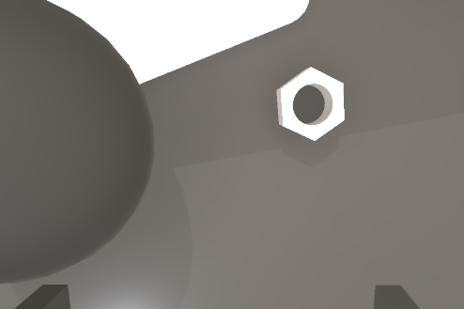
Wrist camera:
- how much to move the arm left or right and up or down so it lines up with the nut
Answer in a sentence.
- For a straight-on approach to the nut, shift the end effector 3.4 cm to the right and 6.2 cm up.
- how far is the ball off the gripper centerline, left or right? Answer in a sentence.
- Laterally, the ball lies away from the gripper tips by 2.9 cm to the left.
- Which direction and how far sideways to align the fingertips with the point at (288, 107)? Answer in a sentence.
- Compared with the fingertips, the point at (288, 107) sits off to the side by 2.1 cm to the right.
